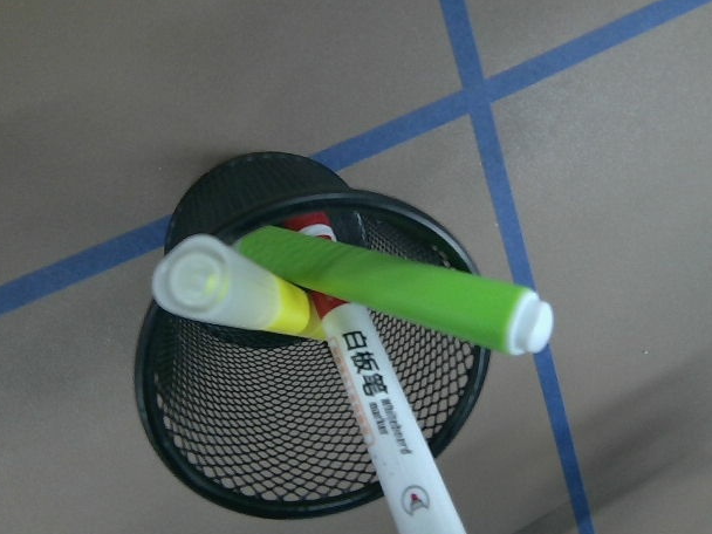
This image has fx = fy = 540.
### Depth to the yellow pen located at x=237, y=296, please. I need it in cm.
11.7 cm.

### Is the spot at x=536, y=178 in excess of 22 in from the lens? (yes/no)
No.

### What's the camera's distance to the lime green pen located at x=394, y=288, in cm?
13.2 cm.

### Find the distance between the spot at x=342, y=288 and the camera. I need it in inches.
5.6 in.

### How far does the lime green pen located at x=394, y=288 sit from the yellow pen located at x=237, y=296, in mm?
38 mm.

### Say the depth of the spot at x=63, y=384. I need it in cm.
22.1 cm.

